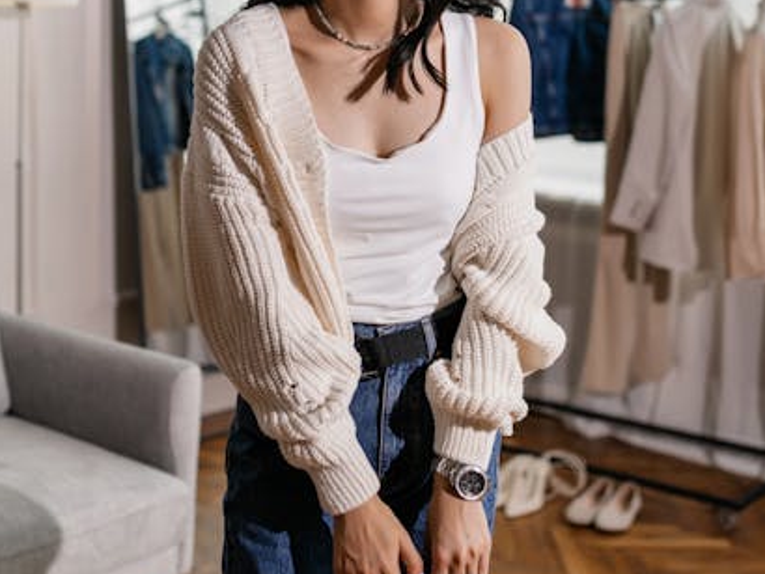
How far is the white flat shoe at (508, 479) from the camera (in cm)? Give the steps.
Opposite edges: (514, 455), (500, 510)
Physical size parallel to the image plane ≈ 16.3 cm
Apparent size = √((514 - 500)² + (510 - 455)²) = 57 px
Focal length ≈ 1390 px
Depth = focal length × physical size / apparent size = 1390 × 16.3 / 57 = 397.5 cm
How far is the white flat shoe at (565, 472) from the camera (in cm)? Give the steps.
Opposite edges: (565, 449), (565, 501)
Physical size parallel to the image plane ≈ 15.0 cm
Apparent size = 501 - 449 = 52 px
Depth = focal length × physical size / apparent size = 1390 × 15.0 / 52 = 401.0 cm
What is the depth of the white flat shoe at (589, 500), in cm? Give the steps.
Opposite edges: (564, 508), (617, 508)
Physical size parallel to the image plane ≈ 14.1 cm
Apparent size = 617 - 564 = 53 px
Depth = focal length × physical size / apparent size = 1390 × 14.1 / 53 = 369.8 cm
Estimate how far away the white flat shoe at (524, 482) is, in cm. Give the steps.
Opposite edges: (524, 453), (524, 517)
Physical size parallel to the image plane ≈ 17.6 cm
Apparent size = 517 - 453 = 64 px
Depth = focal length × physical size / apparent size = 1390 × 17.6 / 64 = 382.3 cm
